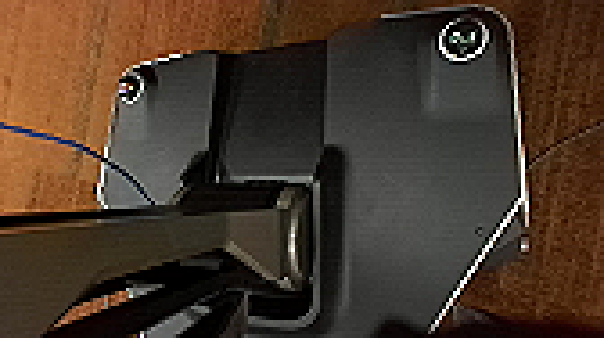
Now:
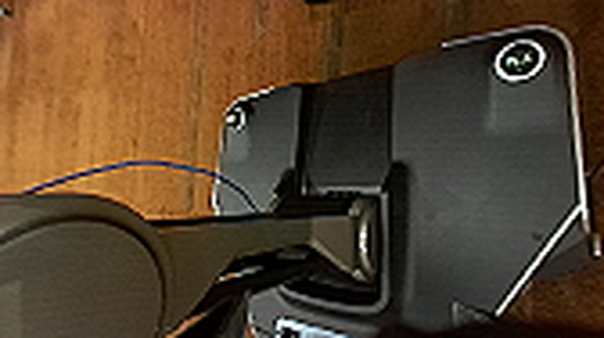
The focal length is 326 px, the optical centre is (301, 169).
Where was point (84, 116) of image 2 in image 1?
out of view
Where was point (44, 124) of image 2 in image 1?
out of view
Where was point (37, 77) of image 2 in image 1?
out of view
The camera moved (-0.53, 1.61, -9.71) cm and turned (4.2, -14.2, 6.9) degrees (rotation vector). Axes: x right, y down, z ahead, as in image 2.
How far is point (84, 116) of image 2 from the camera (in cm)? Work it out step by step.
In image 1: out of view, so can't triangulate
Estimated depth ≈ 187.2 cm
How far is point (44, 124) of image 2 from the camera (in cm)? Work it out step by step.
In image 1: out of view, so can't triangulate
Estimated depth ≈ 221.3 cm
